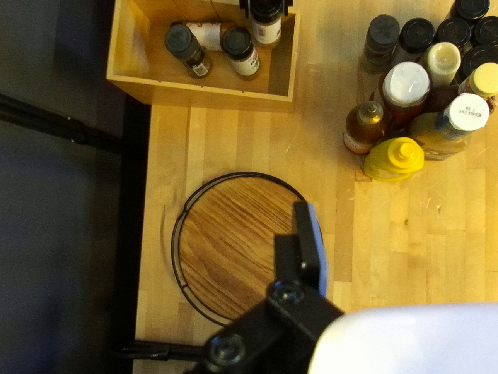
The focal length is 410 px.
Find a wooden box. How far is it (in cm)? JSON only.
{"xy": [214, 90], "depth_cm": 60.8}
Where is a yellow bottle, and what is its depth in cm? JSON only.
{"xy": [394, 158], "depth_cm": 51.7}
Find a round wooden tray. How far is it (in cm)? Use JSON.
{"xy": [237, 212], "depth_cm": 65.4}
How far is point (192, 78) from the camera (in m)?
0.702
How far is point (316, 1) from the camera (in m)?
0.690
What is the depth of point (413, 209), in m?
0.639
